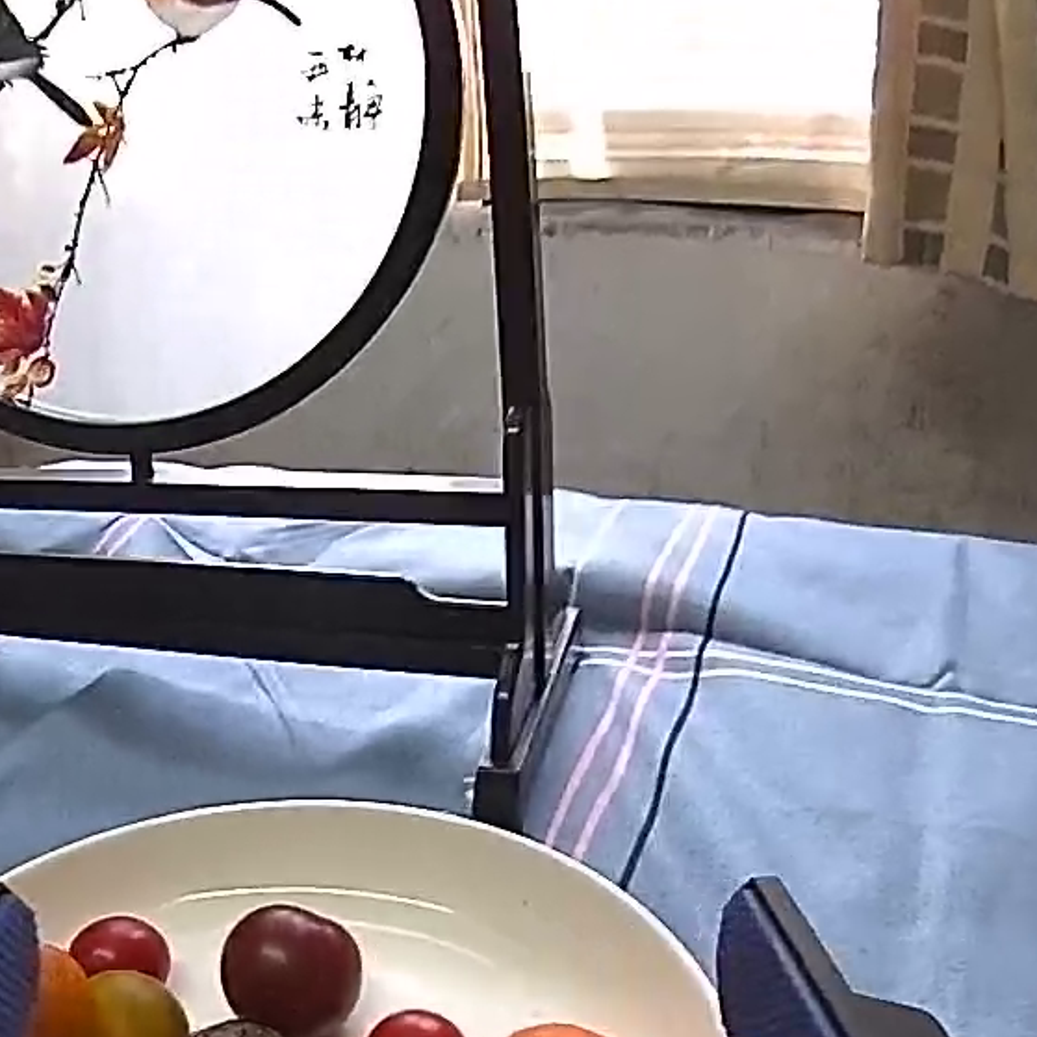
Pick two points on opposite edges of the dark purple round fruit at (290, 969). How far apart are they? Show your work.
True size ≈ 4.1 cm
Opposite edges: (225, 941), (357, 999)
Size in pixels = √((357 - 225)² + (999 - 941)²) = 144 px
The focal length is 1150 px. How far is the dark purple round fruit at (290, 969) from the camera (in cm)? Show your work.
Depth = focal length × true size / size in pixels = 1150 × 4.1 / 144 = 32.7 cm
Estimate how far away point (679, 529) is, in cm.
62.9
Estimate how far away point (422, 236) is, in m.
0.417
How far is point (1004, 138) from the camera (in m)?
0.730
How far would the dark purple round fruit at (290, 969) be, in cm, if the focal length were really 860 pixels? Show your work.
Depth = focal length × true size / size in pixels = 860 × 4.1 / 144 = 24.5 cm
